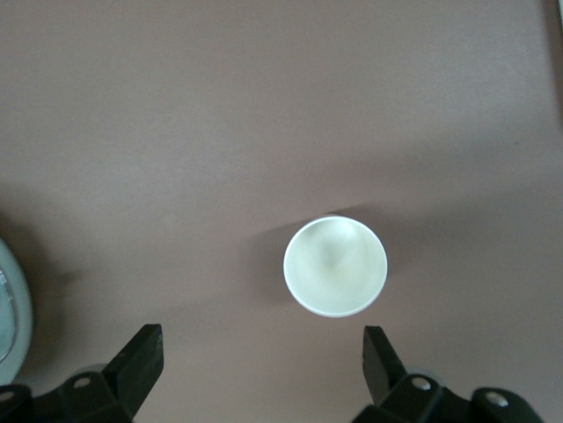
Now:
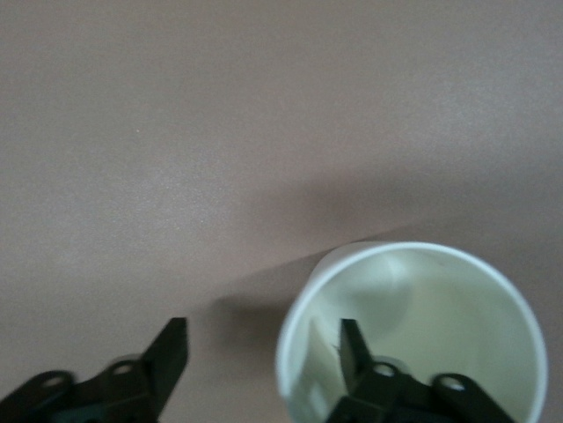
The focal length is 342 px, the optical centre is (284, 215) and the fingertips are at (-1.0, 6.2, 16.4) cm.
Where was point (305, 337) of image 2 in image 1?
[292, 264]
